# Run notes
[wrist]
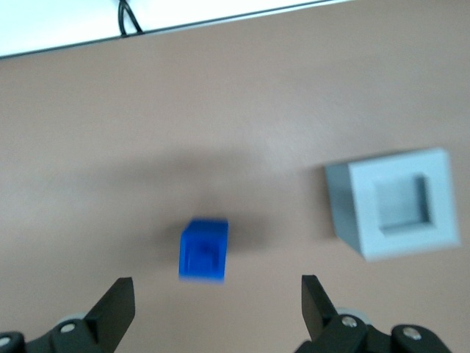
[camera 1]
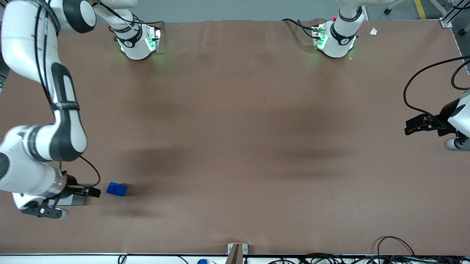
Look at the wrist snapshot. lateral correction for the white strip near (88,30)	Left.
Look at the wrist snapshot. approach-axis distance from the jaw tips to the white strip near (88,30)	8.2in.
